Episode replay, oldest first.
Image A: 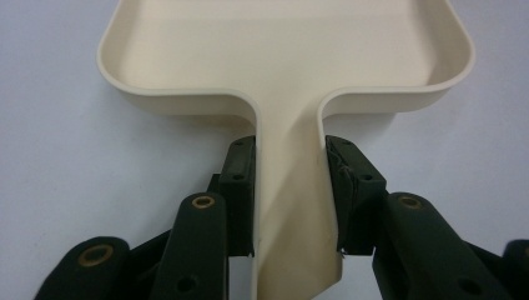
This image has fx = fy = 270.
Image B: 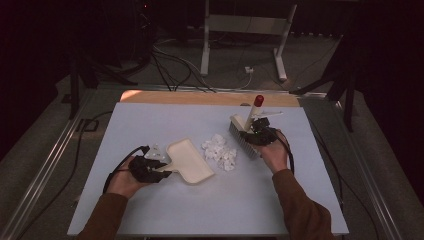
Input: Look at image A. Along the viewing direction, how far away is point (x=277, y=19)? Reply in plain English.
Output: Point (x=277, y=19) is at a depth of 15.6 cm.
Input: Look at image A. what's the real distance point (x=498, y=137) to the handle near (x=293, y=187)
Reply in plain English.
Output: Between point (x=498, y=137) and the handle near (x=293, y=187), the distance is 13.5 cm.
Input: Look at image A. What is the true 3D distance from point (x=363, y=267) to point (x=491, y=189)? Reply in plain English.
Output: Measured in 3D, the distance from point (x=363, y=267) to point (x=491, y=189) is 8.2 cm.
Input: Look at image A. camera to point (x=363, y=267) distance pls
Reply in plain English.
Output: The depth of point (x=363, y=267) is 13.1 cm.
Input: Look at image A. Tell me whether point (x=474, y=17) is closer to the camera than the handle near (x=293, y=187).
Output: no
